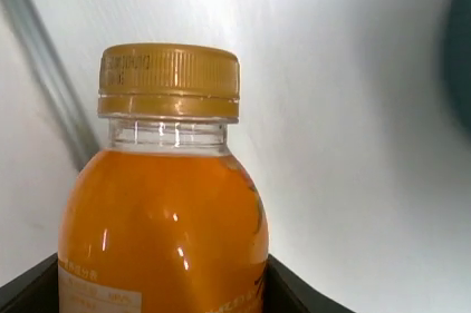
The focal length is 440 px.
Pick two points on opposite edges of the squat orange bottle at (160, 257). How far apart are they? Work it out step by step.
True size ≈ 5.8 cm
Edge pixels: (58, 257), (267, 257)
Size in the image = 267 − 58 = 209 px
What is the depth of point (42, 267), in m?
0.126
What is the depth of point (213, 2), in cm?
26.3
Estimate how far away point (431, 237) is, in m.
0.300
